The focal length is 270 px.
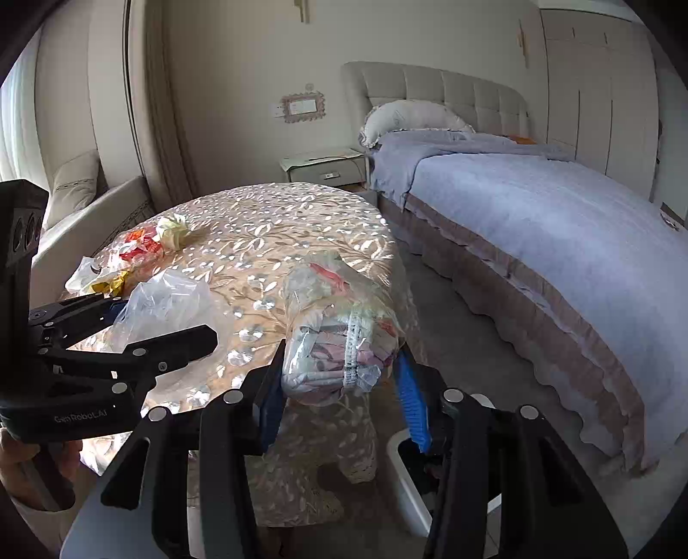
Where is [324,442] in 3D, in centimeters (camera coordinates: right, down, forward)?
(-1.9, 16.1, 23.1)

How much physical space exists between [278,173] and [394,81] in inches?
40.06

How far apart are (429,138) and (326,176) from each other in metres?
0.61

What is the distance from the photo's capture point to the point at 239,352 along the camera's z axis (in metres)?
0.23

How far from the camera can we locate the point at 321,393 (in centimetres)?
9.2

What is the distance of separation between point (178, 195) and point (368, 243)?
1223mm

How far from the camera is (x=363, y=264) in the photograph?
0.32 metres

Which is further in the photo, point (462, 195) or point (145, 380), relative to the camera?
point (462, 195)

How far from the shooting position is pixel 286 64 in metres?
1.21

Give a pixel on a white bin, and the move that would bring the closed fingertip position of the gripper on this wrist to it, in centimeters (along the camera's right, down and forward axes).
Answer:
[409,486], offset (9.6, 26.5, 16.6)

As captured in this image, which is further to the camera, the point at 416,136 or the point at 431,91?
the point at 431,91

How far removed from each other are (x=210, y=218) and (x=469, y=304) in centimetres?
93.9

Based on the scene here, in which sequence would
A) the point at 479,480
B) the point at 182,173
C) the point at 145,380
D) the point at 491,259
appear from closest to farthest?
1. the point at 479,480
2. the point at 145,380
3. the point at 491,259
4. the point at 182,173

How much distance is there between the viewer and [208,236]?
44.7cm

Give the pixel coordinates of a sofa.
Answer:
(73, 207)

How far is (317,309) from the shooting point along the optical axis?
98 millimetres

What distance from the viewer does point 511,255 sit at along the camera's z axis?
0.68 metres

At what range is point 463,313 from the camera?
0.95 meters

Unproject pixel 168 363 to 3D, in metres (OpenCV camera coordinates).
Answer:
(-0.080, 0.037, 0.098)
